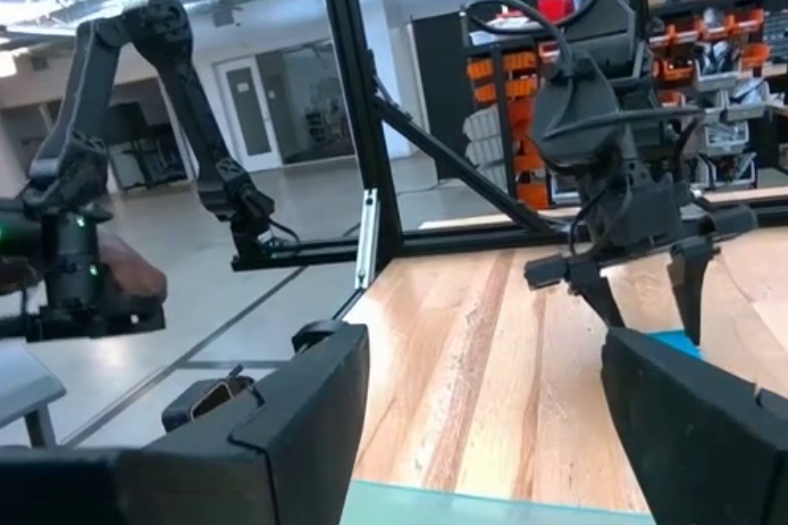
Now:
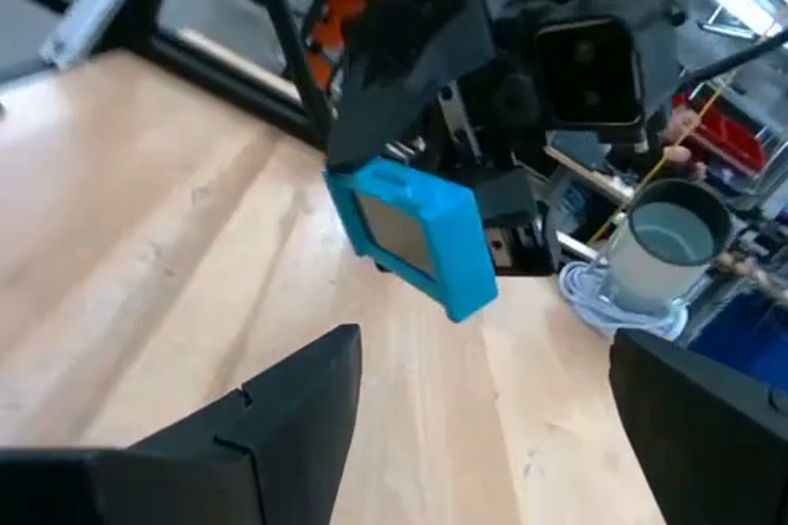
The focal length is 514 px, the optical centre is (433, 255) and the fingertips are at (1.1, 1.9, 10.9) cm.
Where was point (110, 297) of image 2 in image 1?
[442, 396]
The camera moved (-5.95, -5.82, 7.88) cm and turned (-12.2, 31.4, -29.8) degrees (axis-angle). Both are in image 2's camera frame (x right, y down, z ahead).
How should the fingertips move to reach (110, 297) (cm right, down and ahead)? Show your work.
In image 1: (442, 396)
Lens distortion: small
Without the rotation = (442, 396) rotated by (12.2, -31.4, 29.8) degrees = (92, 203)
Disparity in y = 203 − 297 = -94 px
Pixels from centre = 203 − 255 = -52 px
Depth = (focal length × move down − pixels from centre × move ahead) / disparity = (514 × (-5.82) − (-52) × 7.88) / (-94) = (-2991.48 − (-409.76)) / (-94) = -2581.72 / (-94) = 27.5 cm
Right of the camera ≈ -17.5 cm
Down from the camera ≈ 2.2 cm
From the fingertips = (right, down, depth) − fingertips = (-17.5, 2.2, 27.5) − (1.1, 1.9, 10.9) = (-18.6, 0.3, 16.6) cm
Would the fingertips close on that exact spot? no
